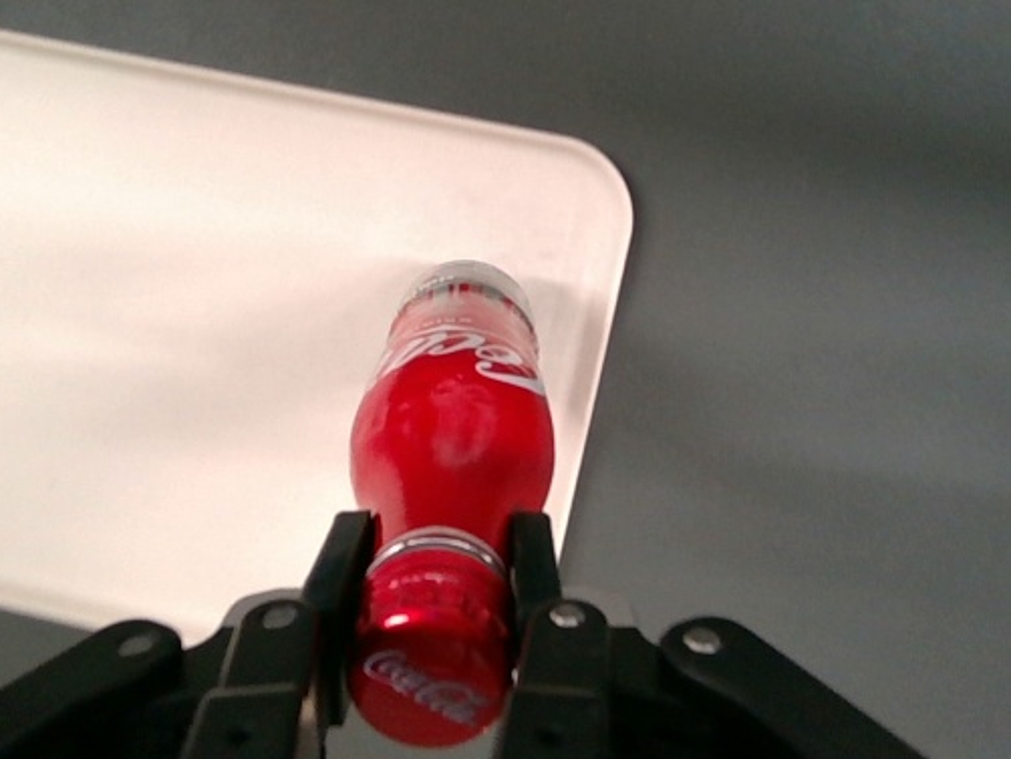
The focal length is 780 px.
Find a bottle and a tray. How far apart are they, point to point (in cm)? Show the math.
Bottle: pixel (452, 435), depth ≈ 16.7 cm
Tray: pixel (119, 274), depth ≈ 34.5 cm
Offset in the image plane ≈ 16.0 cm
Depth offset = 34.5 − 16.7 = 17.8 cm
Distance = √(offset in the image plane² + depth offset²) = √(16.0² + 17.8²) = 23.9 cm
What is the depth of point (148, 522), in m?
0.361
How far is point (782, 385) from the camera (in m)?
0.339
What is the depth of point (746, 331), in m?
0.337
